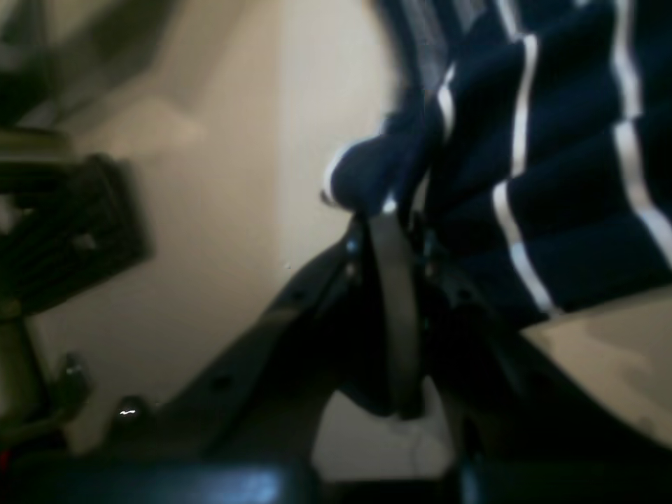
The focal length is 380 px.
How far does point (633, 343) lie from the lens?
0.179 m

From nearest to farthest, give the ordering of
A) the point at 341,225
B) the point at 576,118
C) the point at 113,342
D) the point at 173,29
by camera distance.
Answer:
the point at 576,118 < the point at 341,225 < the point at 173,29 < the point at 113,342

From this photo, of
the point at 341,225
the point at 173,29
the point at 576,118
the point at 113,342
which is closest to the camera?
the point at 576,118

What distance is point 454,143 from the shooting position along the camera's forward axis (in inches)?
8.05

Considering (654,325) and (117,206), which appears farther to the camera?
(117,206)

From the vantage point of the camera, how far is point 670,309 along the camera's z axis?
0.544 feet

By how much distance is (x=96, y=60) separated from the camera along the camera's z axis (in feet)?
1.732

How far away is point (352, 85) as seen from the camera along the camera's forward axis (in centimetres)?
27.9

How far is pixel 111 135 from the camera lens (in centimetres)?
53.2

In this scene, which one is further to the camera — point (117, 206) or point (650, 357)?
point (117, 206)

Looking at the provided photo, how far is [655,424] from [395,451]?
0.186 m

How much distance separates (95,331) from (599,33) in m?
0.758

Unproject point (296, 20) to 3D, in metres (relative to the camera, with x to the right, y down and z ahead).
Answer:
(-0.029, -0.182, 0.306)

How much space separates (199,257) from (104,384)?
394 mm

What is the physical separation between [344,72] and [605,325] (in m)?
0.240

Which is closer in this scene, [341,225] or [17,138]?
[341,225]

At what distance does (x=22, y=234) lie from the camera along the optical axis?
0.649 m

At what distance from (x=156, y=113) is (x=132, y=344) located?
0.332m

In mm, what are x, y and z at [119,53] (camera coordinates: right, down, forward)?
(-254, -236, 490)

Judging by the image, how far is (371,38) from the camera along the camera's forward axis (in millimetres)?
263

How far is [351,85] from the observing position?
0.917ft

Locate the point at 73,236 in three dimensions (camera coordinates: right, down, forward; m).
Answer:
(-0.343, -0.021, 0.554)

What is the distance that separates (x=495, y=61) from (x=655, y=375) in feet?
0.595
